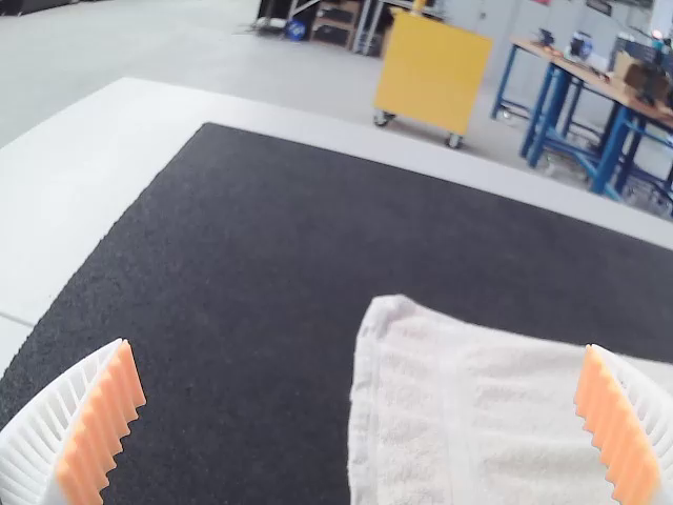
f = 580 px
Taking depth into account, what's the distance between the spot at pixel (x=590, y=227) and the spot at pixel (x=542, y=347), in centimetres? Say it as you would aloud. forty-six centimetres
Compute the depth of the spot at pixel (x=511, y=233) in camera coordinates. Give it in centimetres. Say it as you would aloud. seventy-eight centimetres
Tell me the distance from the viewpoint to the spot at pixel (x=208, y=55). Give it in centimetres. Say it as you would aloud. four hundred seventy-eight centimetres
What is the distance between the camera and the spot at pixel (x=559, y=412), in centimetres? Say it as you would aloud. forty-four centimetres
the spot at pixel (x=556, y=284) further than 100 centimetres from cam no
Could you check which is nearer to the camera, the spot at pixel (x=287, y=310) or the spot at pixel (x=590, y=227)? the spot at pixel (x=287, y=310)
